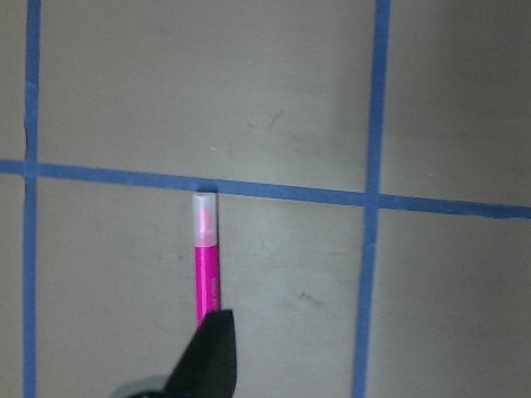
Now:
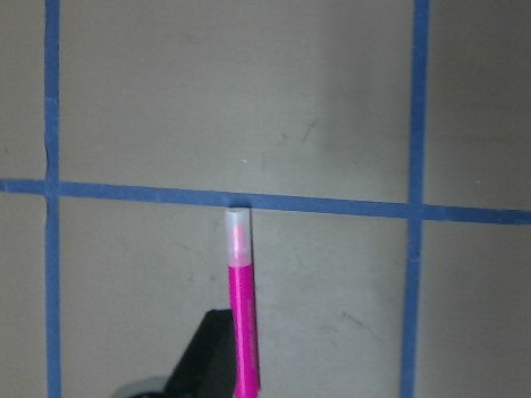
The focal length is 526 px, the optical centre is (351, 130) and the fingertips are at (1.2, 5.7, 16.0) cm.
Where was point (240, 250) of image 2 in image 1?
[206, 231]
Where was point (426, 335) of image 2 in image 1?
[379, 314]
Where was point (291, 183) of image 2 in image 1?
[255, 170]
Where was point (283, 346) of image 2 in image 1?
[244, 322]
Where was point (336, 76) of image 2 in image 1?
[301, 71]
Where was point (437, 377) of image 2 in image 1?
[389, 353]
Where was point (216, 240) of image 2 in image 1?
[184, 222]
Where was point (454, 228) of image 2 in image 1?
[408, 217]
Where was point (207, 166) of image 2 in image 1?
[177, 152]
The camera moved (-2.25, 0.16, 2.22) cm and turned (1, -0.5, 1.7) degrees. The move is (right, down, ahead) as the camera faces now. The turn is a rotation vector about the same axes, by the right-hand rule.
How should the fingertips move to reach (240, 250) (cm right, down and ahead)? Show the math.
In image 1: (206, 231)
Lens distortion: small
Without the rotation = (206, 231) rotated by (-1, 0.5, -1.7) degrees = (214, 245)
Parallax in x = 214 − 240 = -26 px
Pixels from centre = 214 − 351 = -137 px
Depth = (focal length × move right − pixels from centre × move ahead) / parallax = (526 × (-2.25) − (-137) × 2.22) / (-26) = (-1183.5 − (-304.14)) / (-26) = -879.36 / (-26) = 33.8 cm
Right of the camera = (x − centre x) × depth / focal length = (240 − 351) × 33.8 / 526 = -7.1 cm
Down from the camera = (y − centre y) × depth / focal length = (250 − 130) × 33.8 / 526 = 7.7 cm
From the fingertips = (right, down, depth) − fingertips = (-7.1, 7.7, 33.8) − (1.2, 5.7, 16.0) = (-8.3, 2.0, 17.8) cm
Is that point where the fingertips would close? no
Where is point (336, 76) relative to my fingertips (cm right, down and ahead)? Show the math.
In image 1: (301, 71)
Lens distortion: small
Without the rotation = (301, 71) rotated by (-1, 0.5, -1.7) degrees = (304, 82)
Parallax in x = 304 − 336 = -32 px
Pixels from centre = 304 − 351 = -47 px
Depth = (focal length × move right − pixels from centre × move ahead) / parallax = (526 × (-2.25) − (-47) × 2.22) / (-32) = (-1183.5 − (-104.34)) / (-32) = -1079.16 / (-32) = 33.7 cm
Right of the camera = (x − centre x) × depth / focal length = (336 − 351) × 33.7 / 526 = -1.0 cm
Down from the camera = (y − centre y) × depth / focal length = (76 − 130) × 33.7 / 526 = -3.5 cm
From the fingertips = (right, down, depth) − fingertips = (-1.0, -3.5, 33.7) − (1.2, 5.7, 16.0) = (-2.2, -9.2, 17.7) cm
Is that point where the fingertips would close? no
